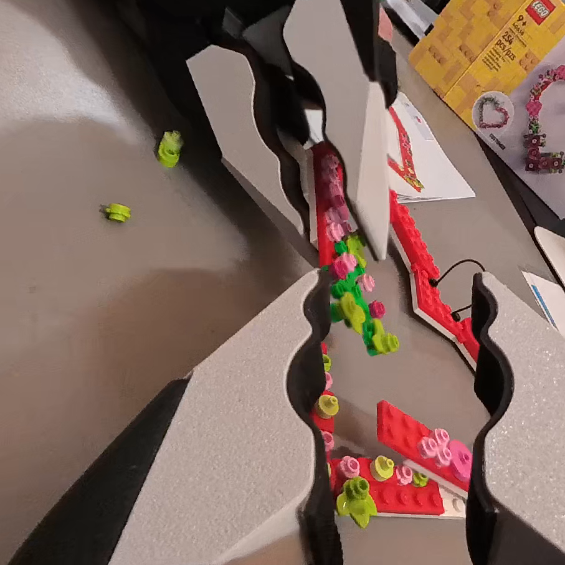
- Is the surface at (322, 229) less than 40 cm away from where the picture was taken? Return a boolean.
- true
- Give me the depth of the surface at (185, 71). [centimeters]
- 21.9 cm
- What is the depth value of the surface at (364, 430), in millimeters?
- 189 mm
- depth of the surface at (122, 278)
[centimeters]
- 18.2 cm
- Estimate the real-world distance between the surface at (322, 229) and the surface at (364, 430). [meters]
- 0.079 m
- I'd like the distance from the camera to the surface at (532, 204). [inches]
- 19.6 in
